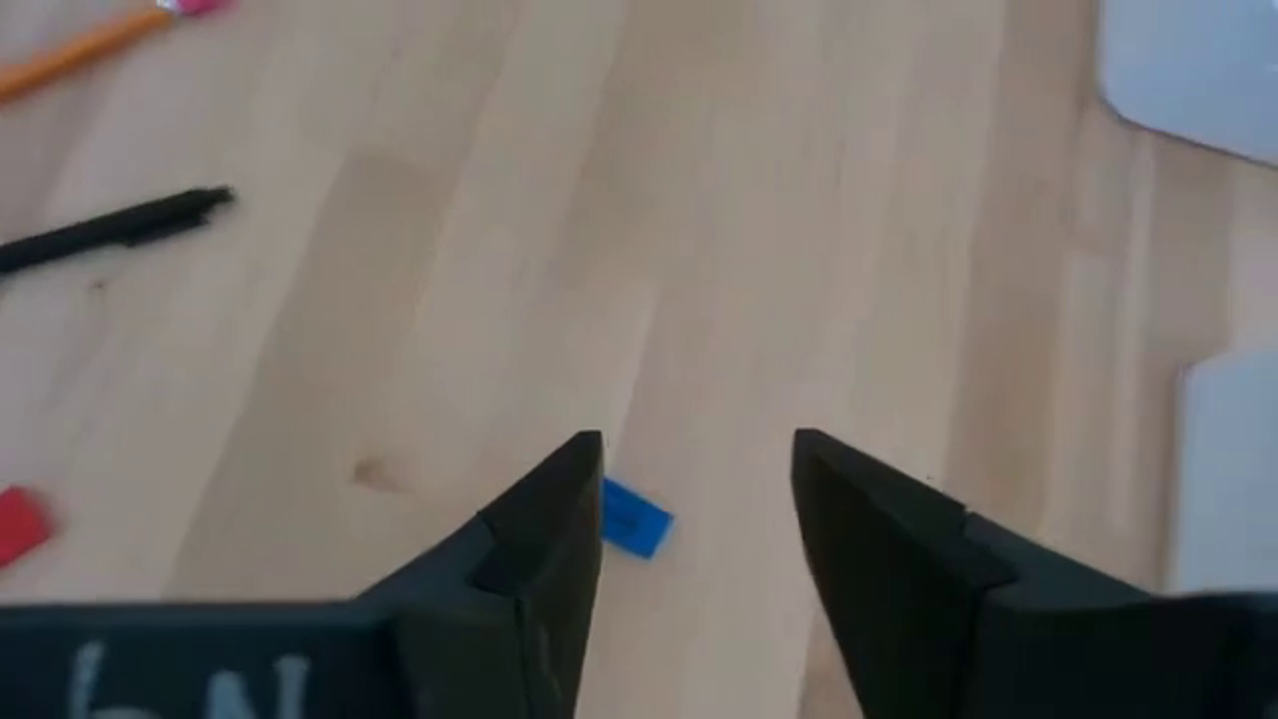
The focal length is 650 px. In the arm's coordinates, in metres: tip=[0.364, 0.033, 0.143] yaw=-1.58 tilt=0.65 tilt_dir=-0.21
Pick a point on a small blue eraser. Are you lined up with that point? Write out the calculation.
Small blue eraser: at (638, 514)
Where the gripper would land if lowered straight down: (605, 508)
Error right in the picture ≈ 0.012 m
Error up in the picture ≈ -0.002 m
Picture right, in the arm's axes = (cos(yaw), sin(yaw)) = (cos(-1.58), sin(-1.58)) = (-0.009, -1.000)
Picture up, in the arm's axes = (-sin(yaw), cos(yaw)) = (1.000, -0.009)
Move = error right × picture right + error up × picture up = 0.012 × (-0.009, -1.000) + (-0.002) × (1.000, -0.009) = (-0.002, -0.012) m
New position = tip + move = (0.364, 0.033) + (-0.002, -0.012) = (0.362, 0.021) m
Length of the move = √((-0.002)² + (-0.012)²) = 0.012 m
Lined up (within 0.02 m)? 0.012 < 0.02, so yes
